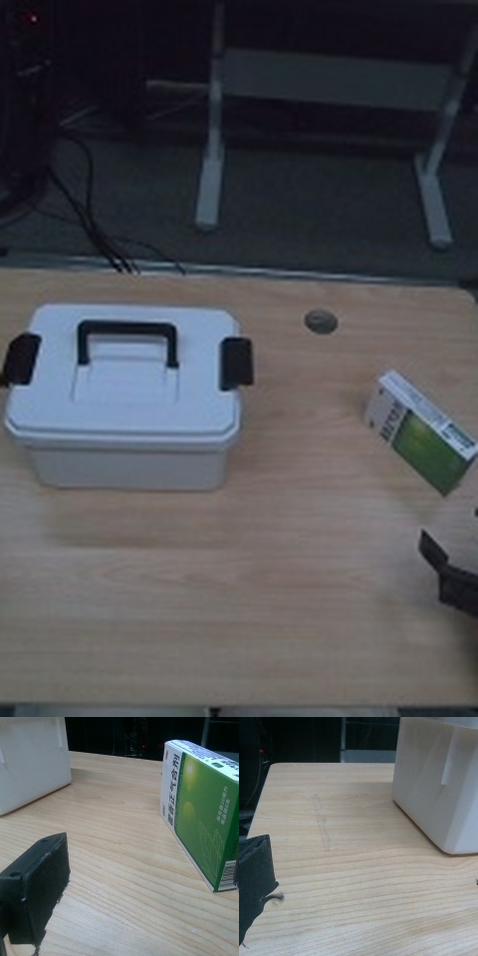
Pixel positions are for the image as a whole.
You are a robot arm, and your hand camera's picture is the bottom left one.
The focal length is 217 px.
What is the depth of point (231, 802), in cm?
13.8
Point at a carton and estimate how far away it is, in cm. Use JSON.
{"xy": [212, 811], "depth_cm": 16.0}
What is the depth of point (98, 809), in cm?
30.6
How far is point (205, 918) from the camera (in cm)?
15.6
